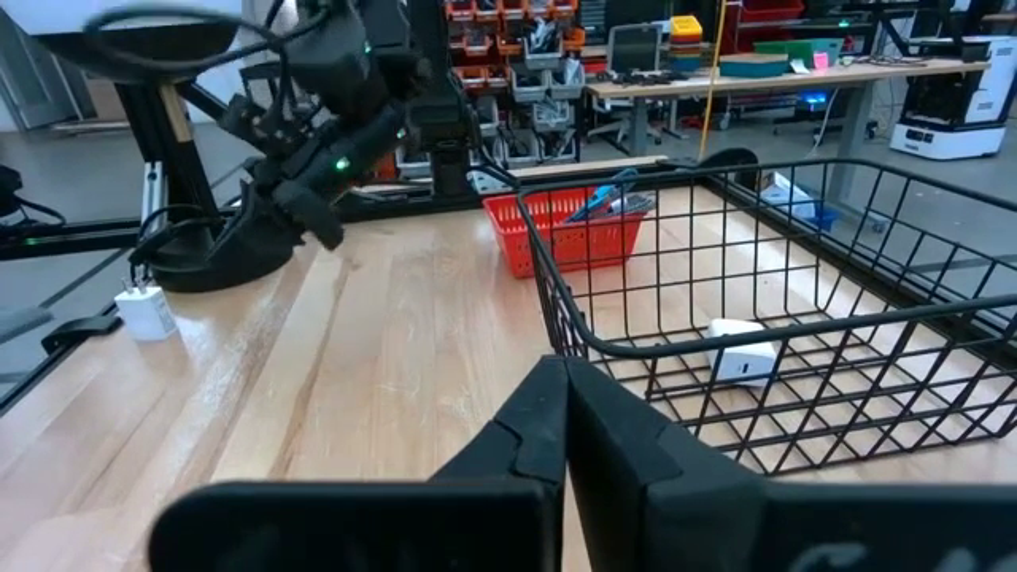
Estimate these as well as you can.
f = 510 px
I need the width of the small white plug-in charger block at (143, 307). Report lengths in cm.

Approx. 4.2 cm.

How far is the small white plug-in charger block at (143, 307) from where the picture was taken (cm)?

Approx. 44.9 cm.

